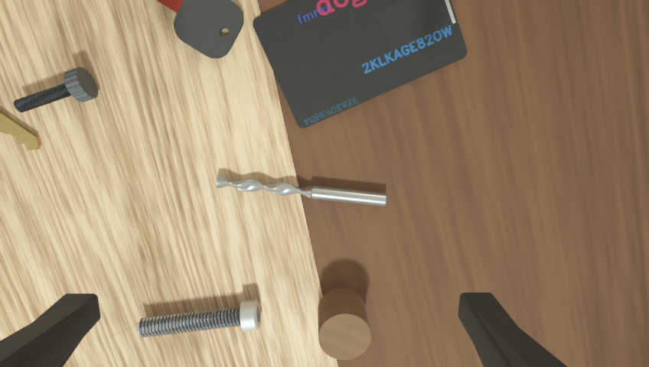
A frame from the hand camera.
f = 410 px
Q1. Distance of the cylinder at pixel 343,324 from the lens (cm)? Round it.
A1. 20 centimetres

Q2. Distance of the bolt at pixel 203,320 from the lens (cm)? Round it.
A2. 21 centimetres

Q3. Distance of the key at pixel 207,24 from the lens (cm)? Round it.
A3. 18 centimetres

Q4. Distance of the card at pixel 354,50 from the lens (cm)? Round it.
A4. 19 centimetres

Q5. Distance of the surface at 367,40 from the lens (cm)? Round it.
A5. 19 centimetres

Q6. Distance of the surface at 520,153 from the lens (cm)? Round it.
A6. 20 centimetres

